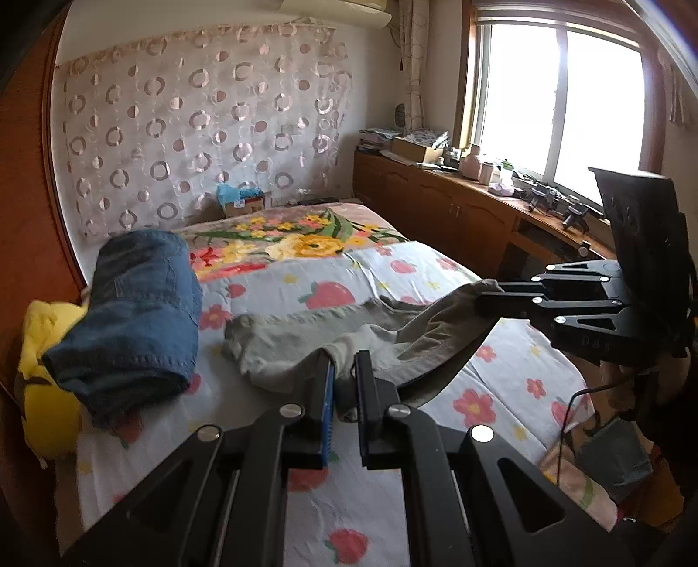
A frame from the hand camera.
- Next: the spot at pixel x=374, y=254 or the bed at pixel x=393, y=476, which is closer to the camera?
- the bed at pixel x=393, y=476
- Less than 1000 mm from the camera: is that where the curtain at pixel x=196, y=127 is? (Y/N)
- N
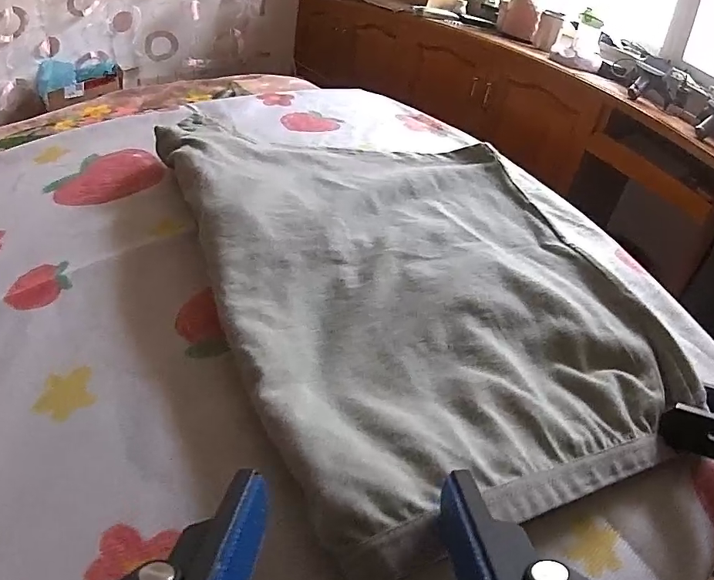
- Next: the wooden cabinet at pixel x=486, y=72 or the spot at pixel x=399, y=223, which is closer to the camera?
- the spot at pixel x=399, y=223
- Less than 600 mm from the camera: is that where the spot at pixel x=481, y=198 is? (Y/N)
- Y
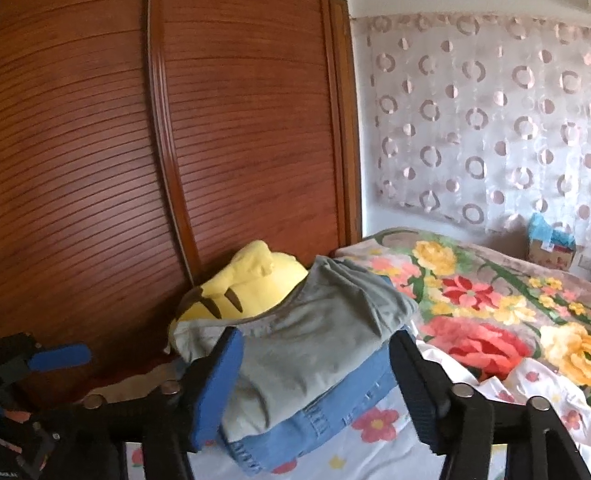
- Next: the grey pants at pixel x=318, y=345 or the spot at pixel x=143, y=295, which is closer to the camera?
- the grey pants at pixel x=318, y=345
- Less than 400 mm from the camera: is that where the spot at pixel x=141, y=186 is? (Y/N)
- N
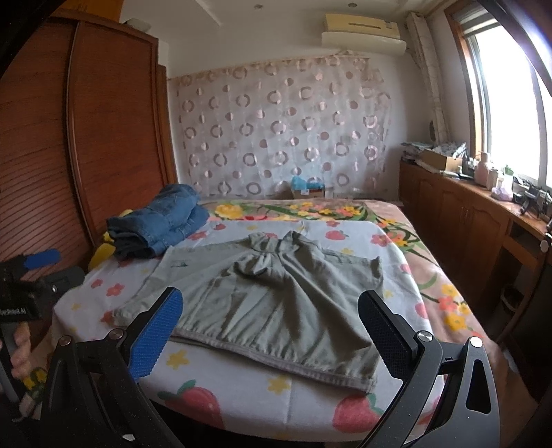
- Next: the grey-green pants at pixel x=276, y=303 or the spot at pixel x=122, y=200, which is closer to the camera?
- the grey-green pants at pixel x=276, y=303
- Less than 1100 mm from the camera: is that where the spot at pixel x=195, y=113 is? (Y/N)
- N
